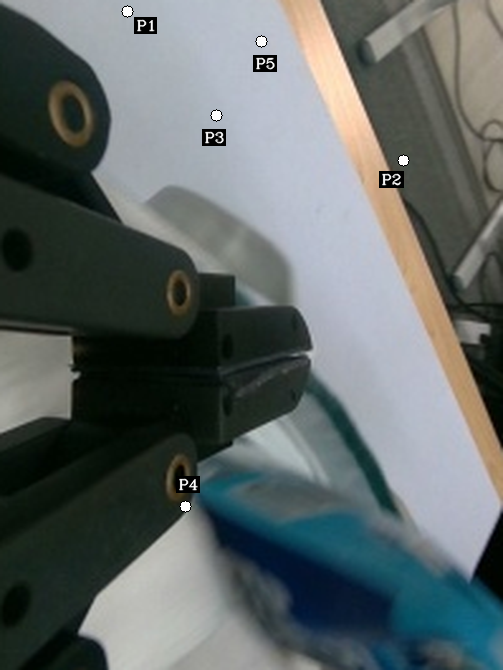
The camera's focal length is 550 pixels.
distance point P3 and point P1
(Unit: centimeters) A string stretched from point P3 to point P1 would measure 7.1 cm.
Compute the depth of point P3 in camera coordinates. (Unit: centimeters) The camera is separated from point P3 by 31.8 cm.
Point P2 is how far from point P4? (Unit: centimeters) As the crow flies, point P4 to point P2 is 158.0 cm.
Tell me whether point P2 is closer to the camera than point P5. no
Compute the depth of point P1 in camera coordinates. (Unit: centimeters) The estimated depth of point P1 from the camera is 27.6 cm.
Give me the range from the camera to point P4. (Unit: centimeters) From the viewpoint of this photo, point P4 is 7.9 cm away.
